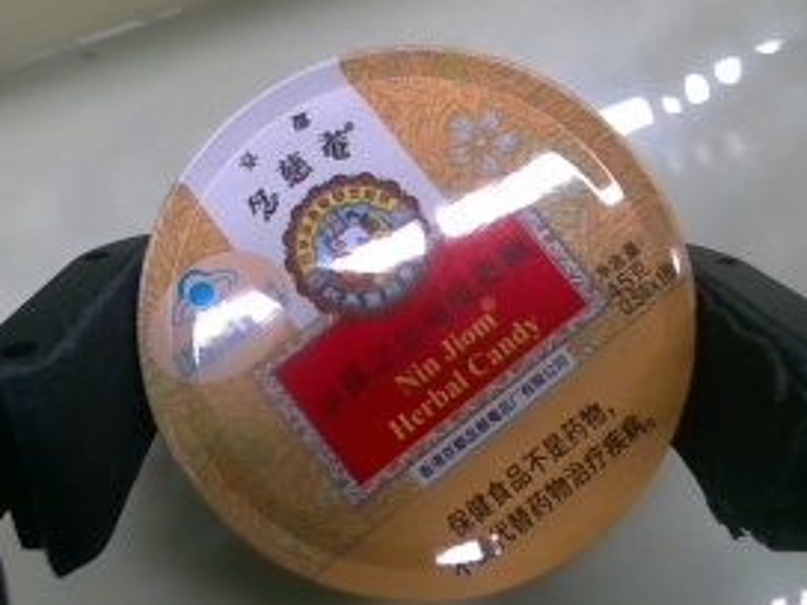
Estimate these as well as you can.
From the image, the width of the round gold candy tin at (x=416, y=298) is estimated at 6.3 cm.
